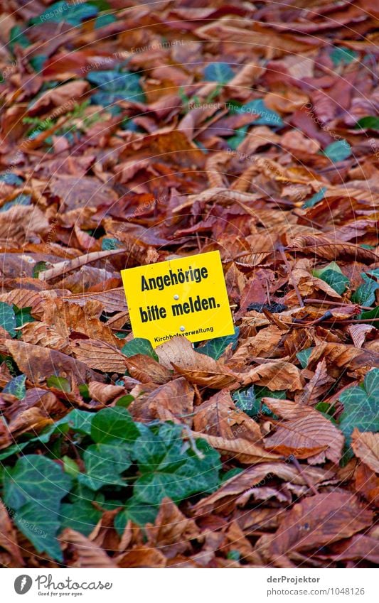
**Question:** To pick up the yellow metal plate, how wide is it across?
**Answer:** About 4.0 inches.

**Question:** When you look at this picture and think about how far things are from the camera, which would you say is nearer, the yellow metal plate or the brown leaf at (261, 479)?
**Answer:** The brown leaf.

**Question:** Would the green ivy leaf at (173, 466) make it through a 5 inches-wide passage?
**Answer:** Yes.

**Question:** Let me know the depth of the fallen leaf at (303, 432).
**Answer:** About 34.5 inches.

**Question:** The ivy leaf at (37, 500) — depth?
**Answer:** About 32.8 inches.

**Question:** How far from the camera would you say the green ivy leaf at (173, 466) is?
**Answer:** About 33.3 inches.

